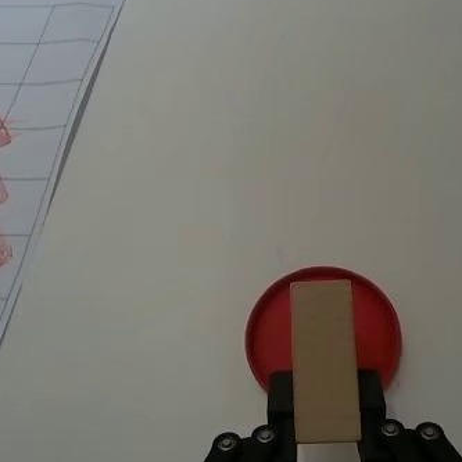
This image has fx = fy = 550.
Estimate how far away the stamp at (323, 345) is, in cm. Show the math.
Physical size ≈ 4.6 cm
Edges: (320, 280), (328, 443)
Size in pixels = √((328 - 320)² + (443 - 280)²) = 163 px
Distance from the camera = focal length · physical size / size in pixels = 550 · 4.6 / 163 = 15.5 cm
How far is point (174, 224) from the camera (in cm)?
25.7
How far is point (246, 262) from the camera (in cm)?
24.5
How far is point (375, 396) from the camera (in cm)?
15.9
